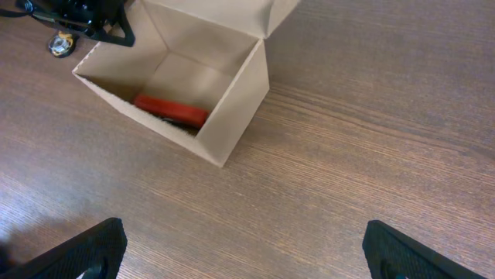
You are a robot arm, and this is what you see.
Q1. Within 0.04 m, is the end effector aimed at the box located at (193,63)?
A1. no

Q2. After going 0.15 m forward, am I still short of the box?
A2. yes

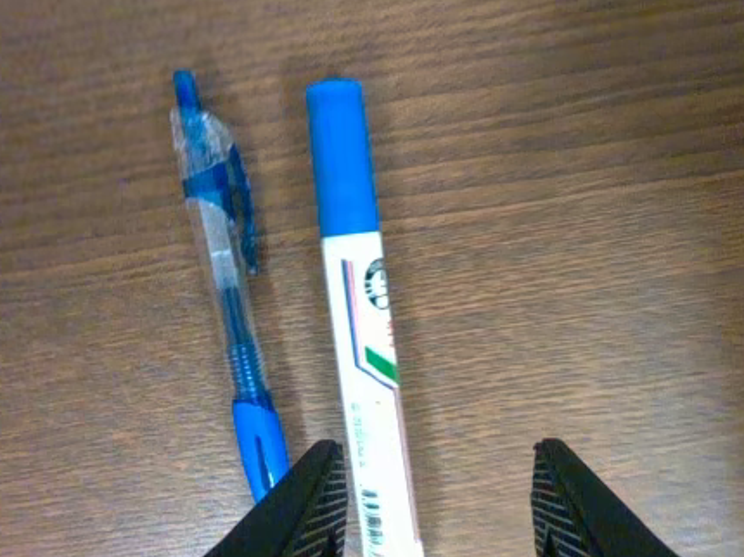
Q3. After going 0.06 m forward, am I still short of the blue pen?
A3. yes

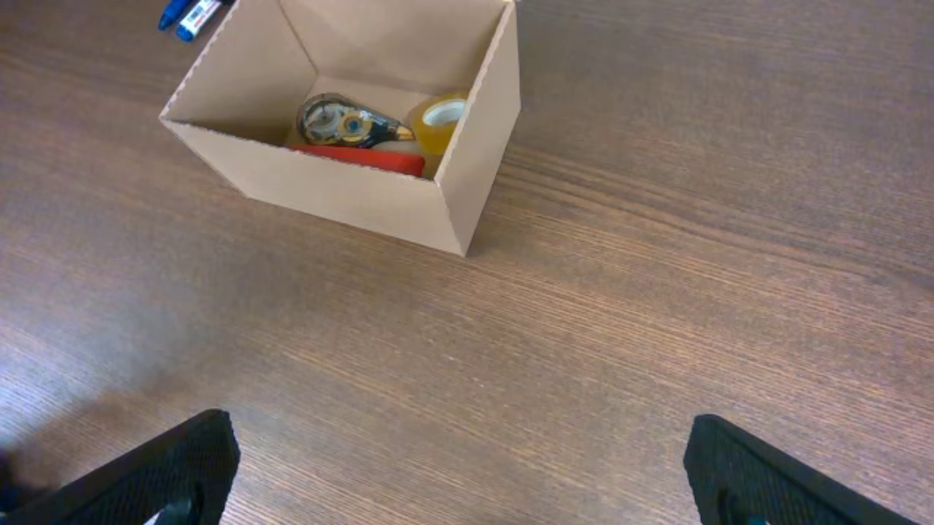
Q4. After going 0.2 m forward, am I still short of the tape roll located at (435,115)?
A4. yes

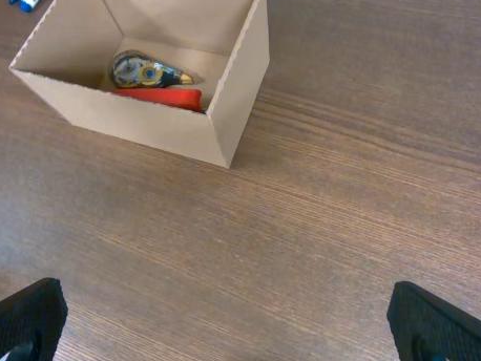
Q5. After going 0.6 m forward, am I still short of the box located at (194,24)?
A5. no

